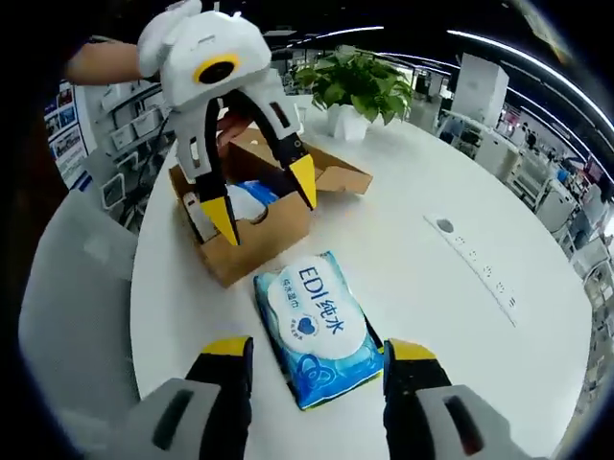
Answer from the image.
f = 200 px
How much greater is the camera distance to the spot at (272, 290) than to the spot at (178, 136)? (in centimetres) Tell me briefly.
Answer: Roughly 7.1 centimetres farther from the camera.
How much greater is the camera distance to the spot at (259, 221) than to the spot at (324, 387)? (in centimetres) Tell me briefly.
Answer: Roughly 8.8 centimetres farther from the camera.
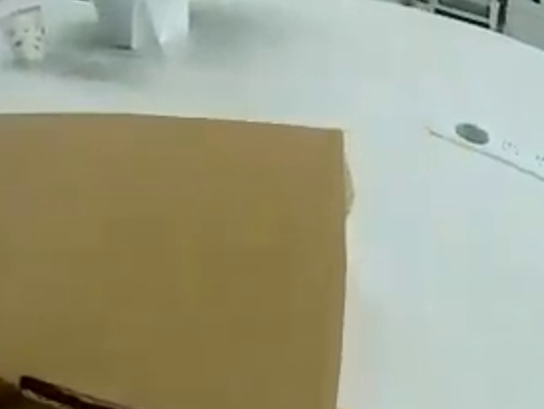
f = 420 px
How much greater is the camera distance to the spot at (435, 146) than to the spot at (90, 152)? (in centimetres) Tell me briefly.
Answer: Roughly 21.3 centimetres farther from the camera.
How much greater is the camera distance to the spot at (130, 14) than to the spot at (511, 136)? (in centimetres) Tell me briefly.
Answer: Roughly 10.8 centimetres farther from the camera.
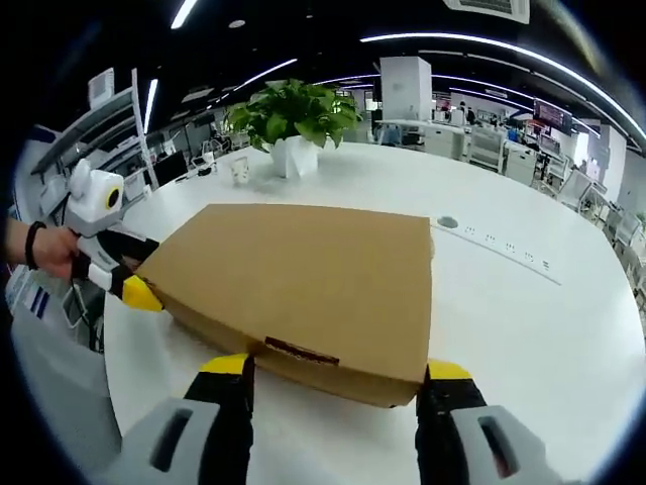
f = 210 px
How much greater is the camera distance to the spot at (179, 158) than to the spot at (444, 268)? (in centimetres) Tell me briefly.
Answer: Roughly 155.4 centimetres farther from the camera.
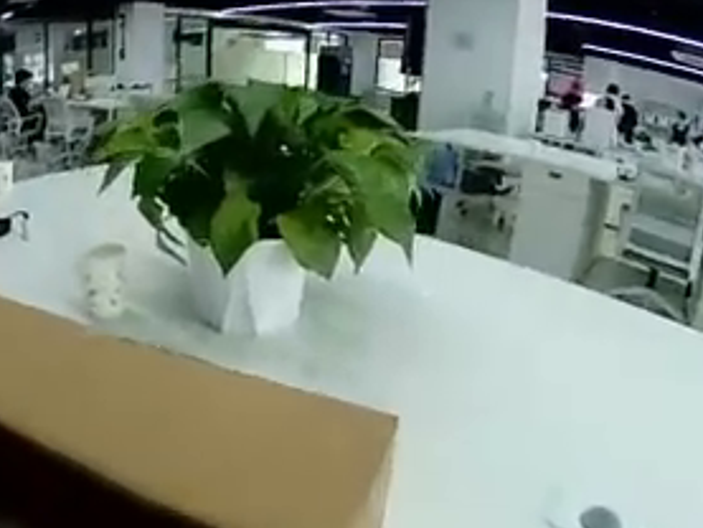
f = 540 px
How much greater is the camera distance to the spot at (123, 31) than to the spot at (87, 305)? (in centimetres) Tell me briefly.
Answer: Roughly 485.3 centimetres farther from the camera.
